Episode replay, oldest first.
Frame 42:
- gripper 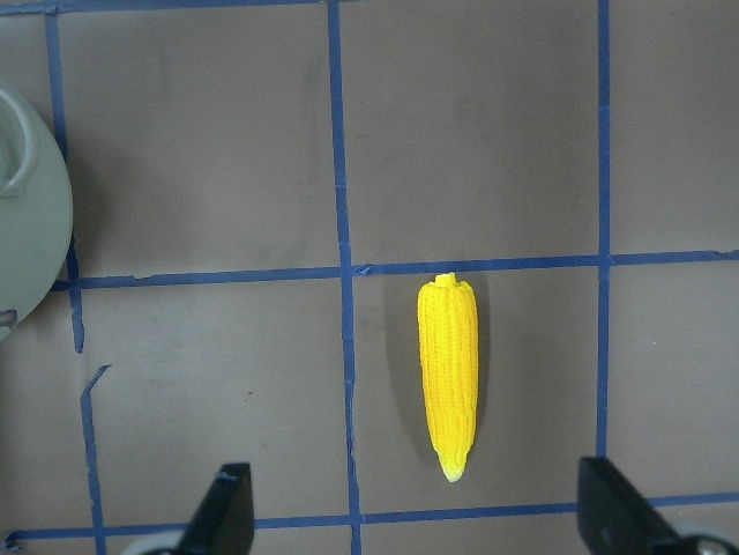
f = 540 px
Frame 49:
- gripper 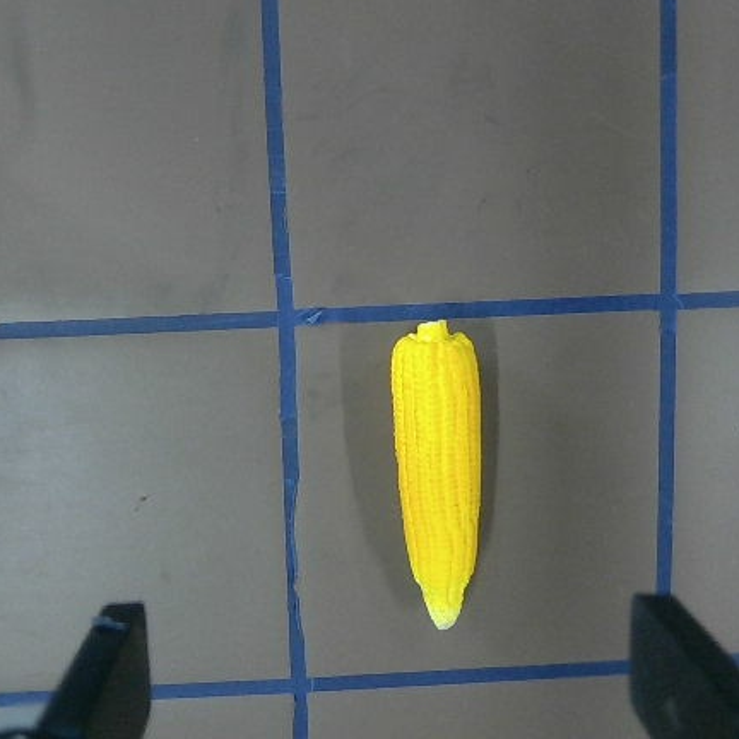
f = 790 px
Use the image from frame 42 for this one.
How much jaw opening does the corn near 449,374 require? 2.0 inches
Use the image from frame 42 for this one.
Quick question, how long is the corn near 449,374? 7.4 inches
